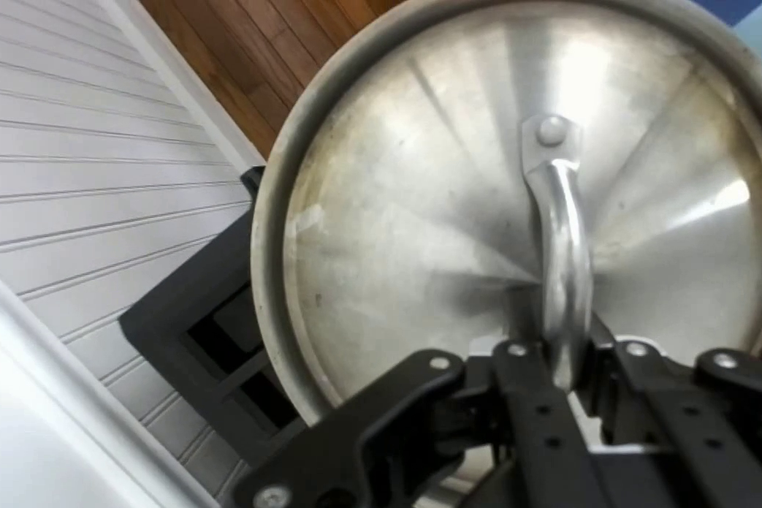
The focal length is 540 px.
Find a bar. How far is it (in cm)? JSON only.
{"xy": [562, 329], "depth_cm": 14.0}
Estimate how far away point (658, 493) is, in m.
0.086
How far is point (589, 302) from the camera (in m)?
0.141
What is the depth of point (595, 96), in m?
0.168
